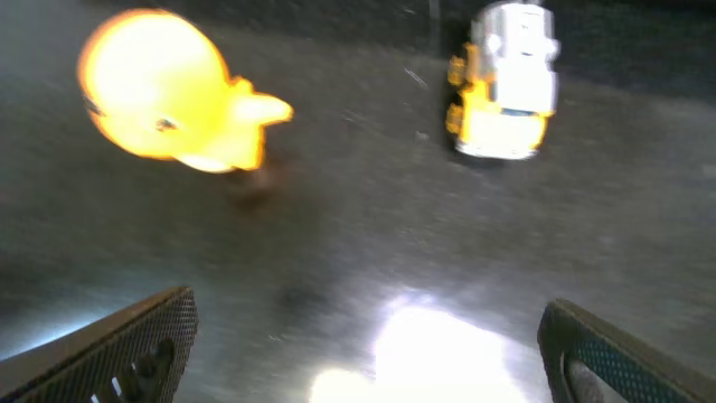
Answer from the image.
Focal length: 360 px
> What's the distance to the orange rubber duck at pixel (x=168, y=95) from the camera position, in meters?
0.161 meters
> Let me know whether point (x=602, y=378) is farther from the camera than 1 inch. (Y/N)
Y
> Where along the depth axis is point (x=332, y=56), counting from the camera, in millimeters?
315 millimeters
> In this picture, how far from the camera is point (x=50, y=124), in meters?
0.293 meters
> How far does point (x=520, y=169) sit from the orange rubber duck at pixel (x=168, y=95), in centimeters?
26.4 centimeters
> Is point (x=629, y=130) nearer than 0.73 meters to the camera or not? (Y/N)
Y
